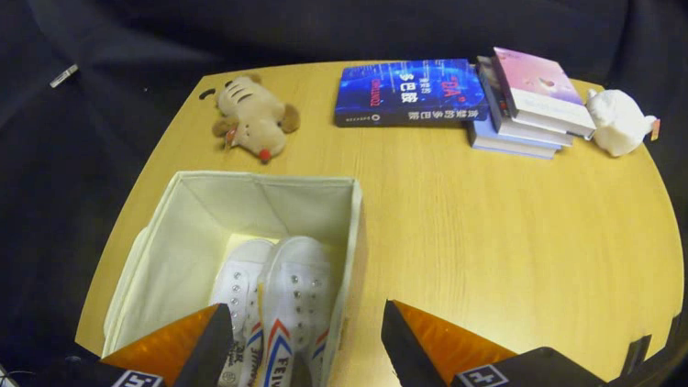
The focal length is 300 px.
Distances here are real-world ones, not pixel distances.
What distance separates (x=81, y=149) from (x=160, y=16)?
0.510 m

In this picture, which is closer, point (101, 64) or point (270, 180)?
point (270, 180)

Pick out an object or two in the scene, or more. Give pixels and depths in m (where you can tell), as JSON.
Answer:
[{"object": "tan plush toy", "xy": [253, 117], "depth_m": 0.496}, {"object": "white plush toy", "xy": [617, 120]}, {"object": "cream fabric storage box", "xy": [154, 255], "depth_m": 0.247}, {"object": "wooden table", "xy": [503, 246], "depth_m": 0.378}, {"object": "blue book", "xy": [408, 93], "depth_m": 0.504}]

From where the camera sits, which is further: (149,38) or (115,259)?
(149,38)

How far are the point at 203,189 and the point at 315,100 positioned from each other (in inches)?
15.45

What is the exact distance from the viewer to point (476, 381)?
0.220 feet

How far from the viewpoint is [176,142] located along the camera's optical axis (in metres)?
0.590

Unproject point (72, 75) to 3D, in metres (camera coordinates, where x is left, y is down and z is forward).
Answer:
(0.815, -0.426, 0.566)

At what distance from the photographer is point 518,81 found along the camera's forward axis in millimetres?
450

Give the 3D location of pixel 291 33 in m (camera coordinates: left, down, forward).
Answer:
(0.123, -0.473, 0.664)

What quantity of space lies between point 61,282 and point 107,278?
38.4 centimetres

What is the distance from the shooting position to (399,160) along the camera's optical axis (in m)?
0.489

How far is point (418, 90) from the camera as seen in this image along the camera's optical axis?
1.653 ft

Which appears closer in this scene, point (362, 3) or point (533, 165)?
point (533, 165)

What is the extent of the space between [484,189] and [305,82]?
18.81 inches

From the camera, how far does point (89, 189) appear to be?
663 mm

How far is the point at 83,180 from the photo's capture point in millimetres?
641

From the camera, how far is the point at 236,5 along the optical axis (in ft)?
1.898
